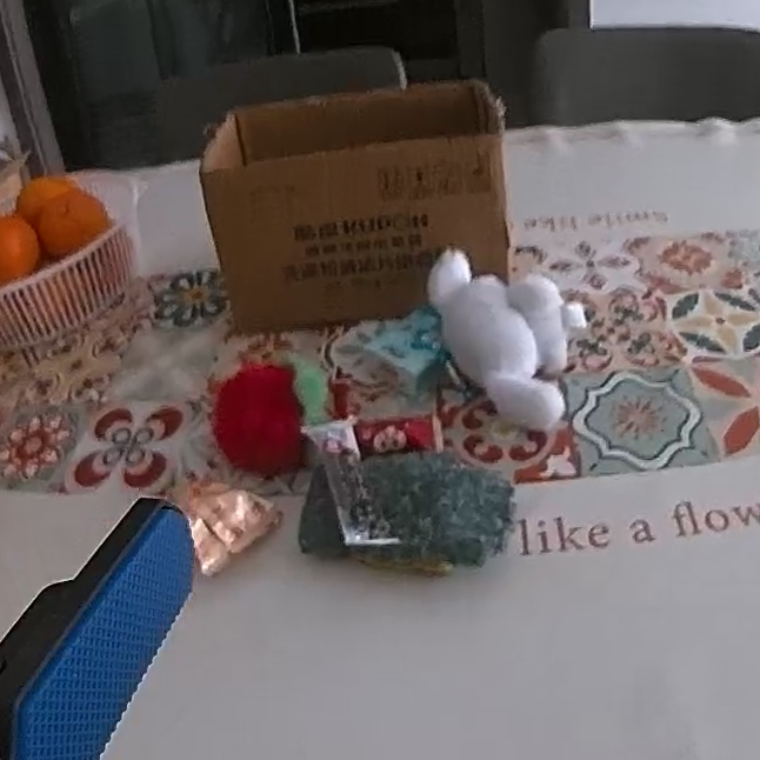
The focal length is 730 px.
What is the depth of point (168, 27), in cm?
169.1
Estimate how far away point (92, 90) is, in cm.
176.3
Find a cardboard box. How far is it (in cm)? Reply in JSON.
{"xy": [331, 201], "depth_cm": 52.6}
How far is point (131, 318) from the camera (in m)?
0.627
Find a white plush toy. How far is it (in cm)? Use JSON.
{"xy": [507, 334], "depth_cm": 48.6}
